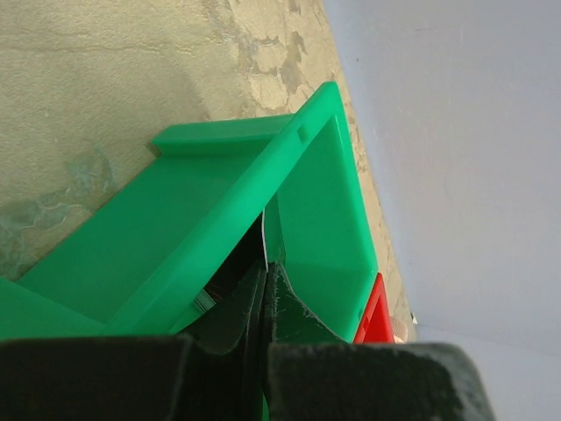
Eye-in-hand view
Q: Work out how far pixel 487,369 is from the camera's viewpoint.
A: 699 mm
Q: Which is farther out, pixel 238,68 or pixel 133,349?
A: pixel 238,68
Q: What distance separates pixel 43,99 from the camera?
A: 120 mm
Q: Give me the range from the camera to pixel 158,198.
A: 127 mm
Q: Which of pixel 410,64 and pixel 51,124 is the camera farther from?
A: pixel 410,64
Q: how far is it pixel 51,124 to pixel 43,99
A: 9 mm
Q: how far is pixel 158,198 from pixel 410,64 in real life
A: 306 mm
